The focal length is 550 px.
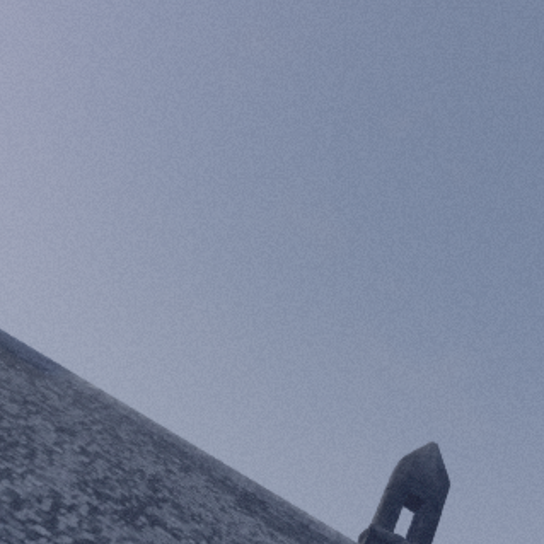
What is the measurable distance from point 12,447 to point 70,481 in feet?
4.99

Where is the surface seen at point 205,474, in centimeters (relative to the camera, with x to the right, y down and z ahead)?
(-169, 562, 1584)

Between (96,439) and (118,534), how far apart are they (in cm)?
362

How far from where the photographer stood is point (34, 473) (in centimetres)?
1265

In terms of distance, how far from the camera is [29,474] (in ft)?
41.1

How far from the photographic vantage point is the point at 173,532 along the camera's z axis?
1275cm

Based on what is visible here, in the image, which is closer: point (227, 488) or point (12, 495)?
point (12, 495)

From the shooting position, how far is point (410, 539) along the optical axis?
51.9 feet

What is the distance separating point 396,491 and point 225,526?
5.43 m

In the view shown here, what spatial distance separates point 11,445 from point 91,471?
1.81 metres

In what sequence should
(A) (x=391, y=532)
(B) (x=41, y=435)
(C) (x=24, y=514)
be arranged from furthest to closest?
(A) (x=391, y=532), (B) (x=41, y=435), (C) (x=24, y=514)

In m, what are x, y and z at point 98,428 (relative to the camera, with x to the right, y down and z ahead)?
(-4.50, 4.18, 15.65)

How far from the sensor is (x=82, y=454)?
14.1 meters

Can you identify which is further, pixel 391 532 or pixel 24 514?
pixel 391 532

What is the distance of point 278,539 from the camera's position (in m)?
14.4

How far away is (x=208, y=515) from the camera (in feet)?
45.9

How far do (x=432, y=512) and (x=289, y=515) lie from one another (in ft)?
14.1

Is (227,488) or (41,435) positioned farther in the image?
(227,488)

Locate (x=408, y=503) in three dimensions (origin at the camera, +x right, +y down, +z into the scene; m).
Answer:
(4.38, 7.23, 16.93)

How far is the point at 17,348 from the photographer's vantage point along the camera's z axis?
18.1m

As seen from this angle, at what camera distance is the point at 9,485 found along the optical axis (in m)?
12.0

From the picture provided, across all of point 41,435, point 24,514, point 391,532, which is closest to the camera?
point 24,514

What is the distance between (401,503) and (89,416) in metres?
9.28
